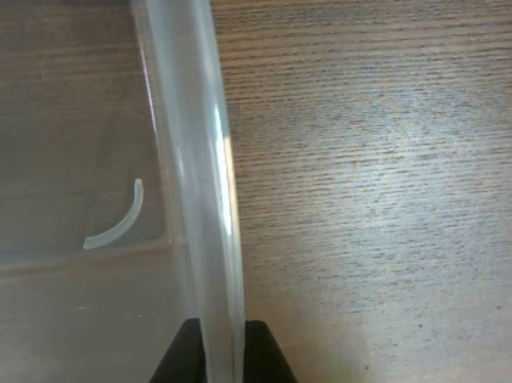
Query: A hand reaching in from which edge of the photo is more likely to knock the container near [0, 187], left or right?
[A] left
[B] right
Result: A
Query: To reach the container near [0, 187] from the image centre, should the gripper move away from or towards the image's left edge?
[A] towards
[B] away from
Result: A
